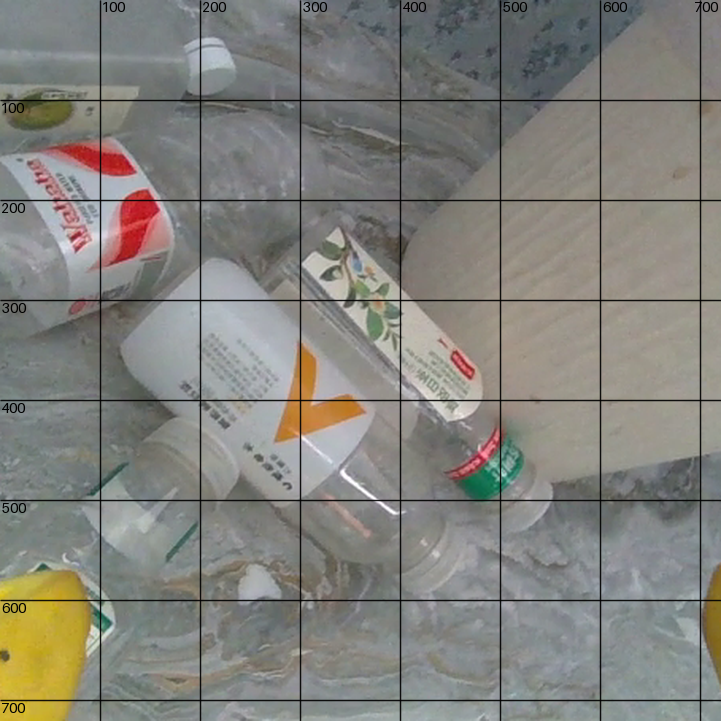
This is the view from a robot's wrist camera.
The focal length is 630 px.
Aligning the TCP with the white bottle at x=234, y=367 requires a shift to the left.
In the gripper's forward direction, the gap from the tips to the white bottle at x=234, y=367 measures 6in.
